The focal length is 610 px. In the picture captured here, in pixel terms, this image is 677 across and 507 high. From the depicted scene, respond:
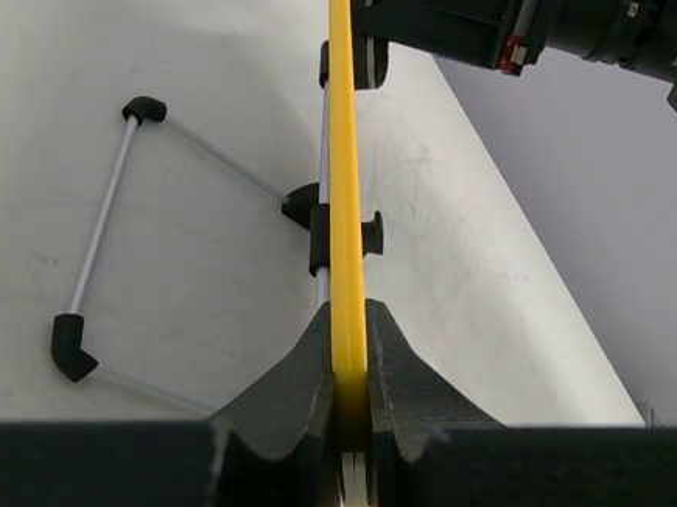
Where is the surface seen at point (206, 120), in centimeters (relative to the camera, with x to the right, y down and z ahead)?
(-7.8, -7.9, 36.4)

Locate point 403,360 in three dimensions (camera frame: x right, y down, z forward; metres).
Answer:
(0.011, 0.018, 0.104)

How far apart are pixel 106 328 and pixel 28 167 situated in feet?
0.250

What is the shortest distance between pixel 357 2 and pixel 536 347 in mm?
401

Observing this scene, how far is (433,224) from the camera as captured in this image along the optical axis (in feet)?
1.785

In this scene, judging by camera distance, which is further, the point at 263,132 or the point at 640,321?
the point at 640,321

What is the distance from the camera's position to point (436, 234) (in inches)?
21.20

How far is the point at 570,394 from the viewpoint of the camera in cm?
62.1

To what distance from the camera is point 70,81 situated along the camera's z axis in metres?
0.298

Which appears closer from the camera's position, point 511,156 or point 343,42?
point 343,42

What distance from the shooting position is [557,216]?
0.806 metres

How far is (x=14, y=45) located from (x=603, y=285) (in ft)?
2.429

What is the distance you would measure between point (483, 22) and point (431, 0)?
0.102 ft

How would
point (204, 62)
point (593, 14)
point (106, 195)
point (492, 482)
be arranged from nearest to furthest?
point (492, 482) < point (106, 195) < point (593, 14) < point (204, 62)

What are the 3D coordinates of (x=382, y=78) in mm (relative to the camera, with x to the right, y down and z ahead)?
(27, -106, 368)

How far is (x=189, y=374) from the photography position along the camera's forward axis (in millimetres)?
276

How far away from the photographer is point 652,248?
2.507 feet

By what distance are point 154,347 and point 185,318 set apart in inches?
0.96

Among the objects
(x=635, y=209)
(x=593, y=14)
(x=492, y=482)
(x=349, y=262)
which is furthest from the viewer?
(x=635, y=209)

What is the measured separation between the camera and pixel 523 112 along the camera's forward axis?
2.584 ft

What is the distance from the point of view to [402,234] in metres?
0.488

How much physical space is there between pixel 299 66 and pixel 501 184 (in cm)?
36.2

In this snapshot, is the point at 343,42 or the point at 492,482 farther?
the point at 343,42
